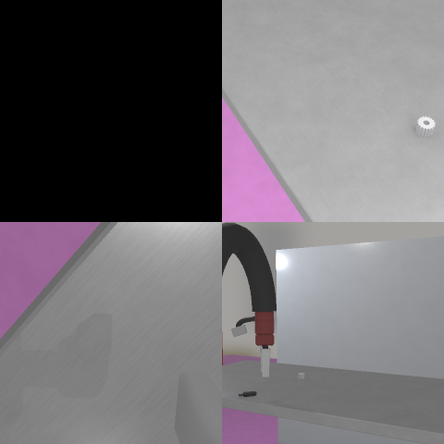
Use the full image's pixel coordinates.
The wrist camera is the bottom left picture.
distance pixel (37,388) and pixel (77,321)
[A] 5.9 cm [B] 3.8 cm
[B]
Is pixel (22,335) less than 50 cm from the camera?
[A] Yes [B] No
[A]
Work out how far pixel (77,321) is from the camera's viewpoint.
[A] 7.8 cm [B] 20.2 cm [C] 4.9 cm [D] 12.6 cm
[B]
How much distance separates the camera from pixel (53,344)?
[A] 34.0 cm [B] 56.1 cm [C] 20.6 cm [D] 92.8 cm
[C]
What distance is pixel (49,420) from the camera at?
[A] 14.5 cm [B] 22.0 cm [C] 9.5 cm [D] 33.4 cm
[B]
